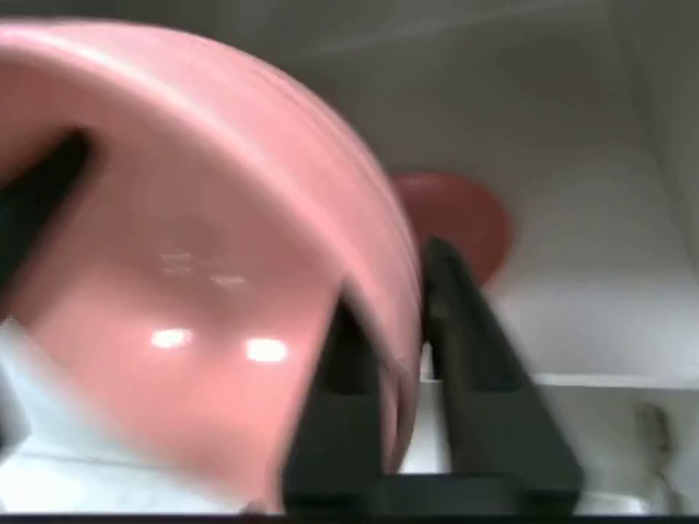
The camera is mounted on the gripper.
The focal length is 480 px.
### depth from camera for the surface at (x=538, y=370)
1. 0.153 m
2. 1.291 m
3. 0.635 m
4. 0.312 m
4. 0.312 m

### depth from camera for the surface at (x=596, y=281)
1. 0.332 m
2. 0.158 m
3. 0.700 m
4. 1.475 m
1. 0.332 m

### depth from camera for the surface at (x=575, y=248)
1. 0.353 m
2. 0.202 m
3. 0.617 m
1. 0.353 m

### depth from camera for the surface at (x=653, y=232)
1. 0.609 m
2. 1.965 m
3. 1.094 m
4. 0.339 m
4. 0.339 m

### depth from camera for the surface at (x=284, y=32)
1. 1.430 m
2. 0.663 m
2. 0.663 m

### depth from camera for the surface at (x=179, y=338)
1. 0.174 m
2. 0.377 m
1. 0.174 m

